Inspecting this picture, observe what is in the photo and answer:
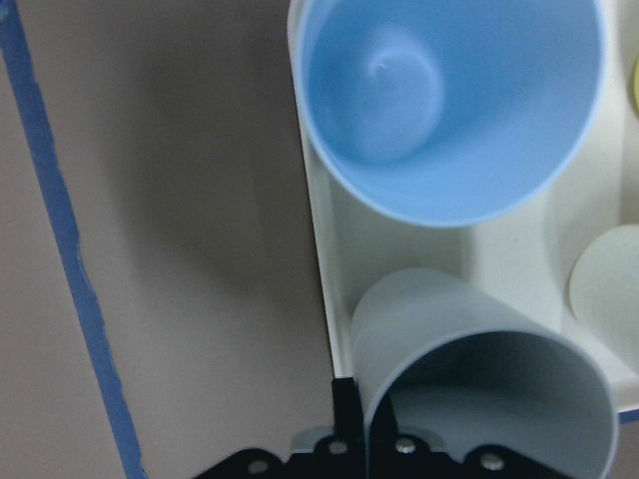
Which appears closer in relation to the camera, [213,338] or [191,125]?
[191,125]

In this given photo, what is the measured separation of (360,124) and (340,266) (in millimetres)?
61

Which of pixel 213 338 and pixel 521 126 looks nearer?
pixel 521 126

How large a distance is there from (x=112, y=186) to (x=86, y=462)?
5.04 inches

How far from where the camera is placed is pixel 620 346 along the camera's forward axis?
18.0cm

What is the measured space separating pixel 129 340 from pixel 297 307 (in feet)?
0.242

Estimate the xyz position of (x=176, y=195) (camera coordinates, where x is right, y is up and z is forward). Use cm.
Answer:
(-6.0, 1.9, 19.0)

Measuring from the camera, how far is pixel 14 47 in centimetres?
17.0

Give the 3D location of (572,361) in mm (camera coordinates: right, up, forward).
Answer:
(89, -43, 165)

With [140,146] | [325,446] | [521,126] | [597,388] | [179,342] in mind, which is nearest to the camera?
[325,446]

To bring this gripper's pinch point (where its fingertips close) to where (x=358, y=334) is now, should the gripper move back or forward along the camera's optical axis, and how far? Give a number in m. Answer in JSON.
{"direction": "forward", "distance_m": 0.023}

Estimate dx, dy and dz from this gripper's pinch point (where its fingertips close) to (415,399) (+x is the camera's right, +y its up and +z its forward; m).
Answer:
(0.029, -0.013, 0.045)

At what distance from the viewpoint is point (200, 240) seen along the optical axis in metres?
0.195

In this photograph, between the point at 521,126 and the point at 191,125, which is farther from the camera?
the point at 191,125

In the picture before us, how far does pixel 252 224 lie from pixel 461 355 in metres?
0.113

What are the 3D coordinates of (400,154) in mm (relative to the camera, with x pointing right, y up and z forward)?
(32, 36, 191)

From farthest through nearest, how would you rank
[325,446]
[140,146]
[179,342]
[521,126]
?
[179,342]
[140,146]
[521,126]
[325,446]

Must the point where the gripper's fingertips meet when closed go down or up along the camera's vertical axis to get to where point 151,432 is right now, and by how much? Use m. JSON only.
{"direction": "down", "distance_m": 0.030}

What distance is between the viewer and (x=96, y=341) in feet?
0.653

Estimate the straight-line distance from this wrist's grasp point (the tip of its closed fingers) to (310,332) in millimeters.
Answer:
55

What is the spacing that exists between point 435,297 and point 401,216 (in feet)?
0.224

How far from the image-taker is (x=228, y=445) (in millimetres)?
218

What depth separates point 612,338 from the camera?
18.5 centimetres

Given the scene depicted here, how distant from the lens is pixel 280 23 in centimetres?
17.9

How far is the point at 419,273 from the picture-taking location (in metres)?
0.199

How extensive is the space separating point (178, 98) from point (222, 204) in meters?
0.045

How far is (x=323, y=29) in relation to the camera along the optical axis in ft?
0.480
